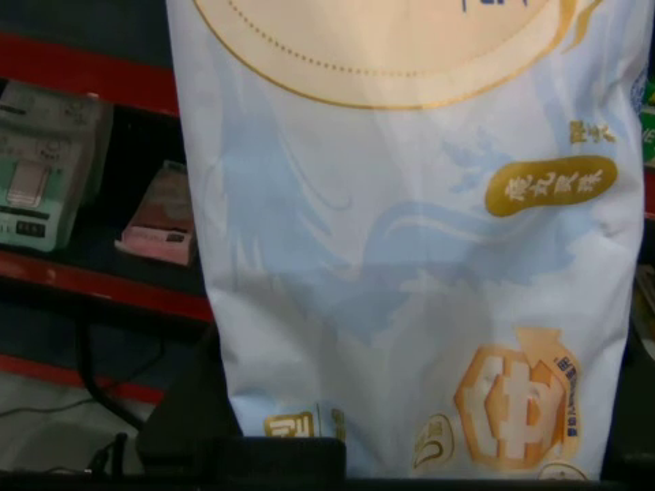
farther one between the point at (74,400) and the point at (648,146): the point at (74,400)
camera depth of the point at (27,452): 104.8 cm
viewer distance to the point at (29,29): 40.9 cm
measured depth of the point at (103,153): 83.2 cm
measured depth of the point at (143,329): 109.2 cm
